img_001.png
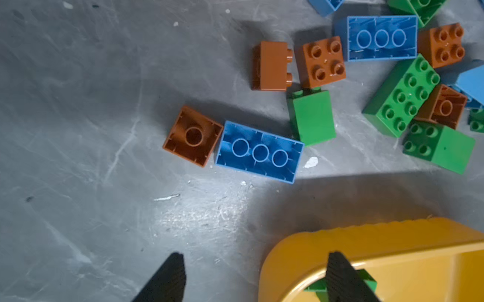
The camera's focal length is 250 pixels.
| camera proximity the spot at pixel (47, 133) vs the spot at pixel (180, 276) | the spot at pixel (180, 276) |
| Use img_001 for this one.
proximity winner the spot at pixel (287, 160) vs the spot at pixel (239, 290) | the spot at pixel (287, 160) |
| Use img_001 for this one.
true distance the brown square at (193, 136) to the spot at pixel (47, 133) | 100 mm |
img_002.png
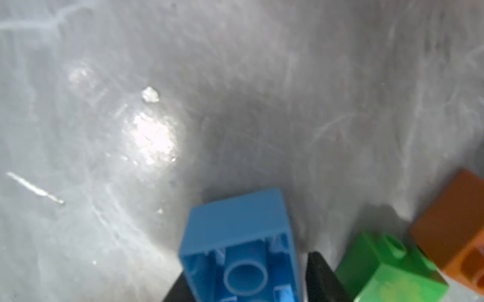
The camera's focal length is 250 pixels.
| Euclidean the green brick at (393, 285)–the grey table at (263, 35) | 92 mm |
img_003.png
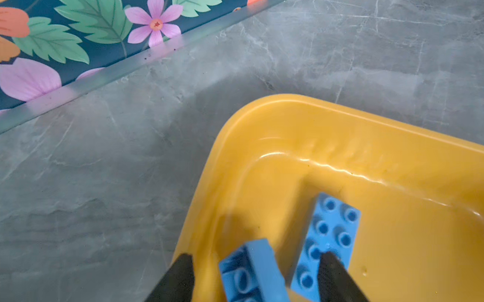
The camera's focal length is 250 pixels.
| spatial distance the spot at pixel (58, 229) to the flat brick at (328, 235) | 192 mm |
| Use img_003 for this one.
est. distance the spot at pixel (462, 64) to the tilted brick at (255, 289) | 305 mm |
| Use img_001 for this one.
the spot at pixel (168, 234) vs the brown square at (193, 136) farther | the spot at pixel (168, 234) |
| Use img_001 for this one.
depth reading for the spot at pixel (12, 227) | 193 mm |
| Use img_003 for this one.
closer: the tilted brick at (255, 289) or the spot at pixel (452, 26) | the tilted brick at (255, 289) |
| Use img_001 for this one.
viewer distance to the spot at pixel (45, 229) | 196 mm |
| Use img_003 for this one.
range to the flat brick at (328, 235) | 167 mm |
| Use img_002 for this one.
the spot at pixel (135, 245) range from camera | 100 mm |
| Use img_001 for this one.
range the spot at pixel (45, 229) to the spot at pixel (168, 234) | 86 mm |
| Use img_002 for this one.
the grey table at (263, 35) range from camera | 70 mm |
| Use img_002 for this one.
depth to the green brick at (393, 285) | 90 mm |
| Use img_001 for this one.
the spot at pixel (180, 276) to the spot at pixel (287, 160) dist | 126 mm |
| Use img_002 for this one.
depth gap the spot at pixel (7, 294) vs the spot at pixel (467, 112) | 30 mm |
